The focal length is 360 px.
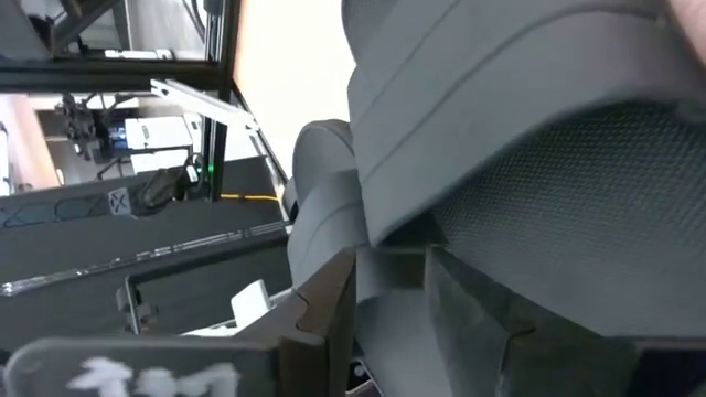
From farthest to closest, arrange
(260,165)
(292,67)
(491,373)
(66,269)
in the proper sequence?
(260,165), (66,269), (292,67), (491,373)

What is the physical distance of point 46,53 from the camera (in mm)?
385

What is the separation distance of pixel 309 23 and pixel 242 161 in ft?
7.485

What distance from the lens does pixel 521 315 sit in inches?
2.52

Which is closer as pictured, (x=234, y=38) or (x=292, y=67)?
(x=292, y=67)

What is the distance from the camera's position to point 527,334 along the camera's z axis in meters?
0.057

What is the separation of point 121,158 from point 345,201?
3.860 meters

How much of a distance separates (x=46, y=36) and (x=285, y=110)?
10.22 inches

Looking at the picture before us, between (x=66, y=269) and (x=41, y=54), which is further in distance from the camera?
(x=66, y=269)

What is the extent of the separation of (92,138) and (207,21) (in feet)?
11.208

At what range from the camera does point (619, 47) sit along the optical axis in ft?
0.232

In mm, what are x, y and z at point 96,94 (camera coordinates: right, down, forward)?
(-326, -135, 448)

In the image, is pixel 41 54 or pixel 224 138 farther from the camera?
pixel 224 138

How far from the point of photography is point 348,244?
149mm

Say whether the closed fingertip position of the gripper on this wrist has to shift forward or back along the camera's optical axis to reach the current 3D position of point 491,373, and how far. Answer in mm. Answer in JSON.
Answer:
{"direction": "back", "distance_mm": 45}

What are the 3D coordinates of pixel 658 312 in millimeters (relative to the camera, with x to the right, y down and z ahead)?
(80, 30, 93)

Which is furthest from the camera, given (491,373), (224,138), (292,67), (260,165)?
(260,165)

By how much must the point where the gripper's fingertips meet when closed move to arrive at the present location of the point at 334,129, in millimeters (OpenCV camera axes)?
(-21, -58, 89)

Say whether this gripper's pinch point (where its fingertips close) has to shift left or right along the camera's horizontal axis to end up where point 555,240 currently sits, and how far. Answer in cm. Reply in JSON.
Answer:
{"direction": "right", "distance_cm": 5.2}

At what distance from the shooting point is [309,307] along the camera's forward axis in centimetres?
6.8

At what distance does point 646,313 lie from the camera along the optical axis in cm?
9.5

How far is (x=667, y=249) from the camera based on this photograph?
8.9 centimetres

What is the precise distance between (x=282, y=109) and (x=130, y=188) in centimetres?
36.1

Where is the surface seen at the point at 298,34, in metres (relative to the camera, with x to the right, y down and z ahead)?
(-0.054, -0.161, 0.345)

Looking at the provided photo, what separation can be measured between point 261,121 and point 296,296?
0.419 metres

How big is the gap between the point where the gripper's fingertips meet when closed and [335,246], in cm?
4.9

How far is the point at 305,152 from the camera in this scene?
0.226 meters
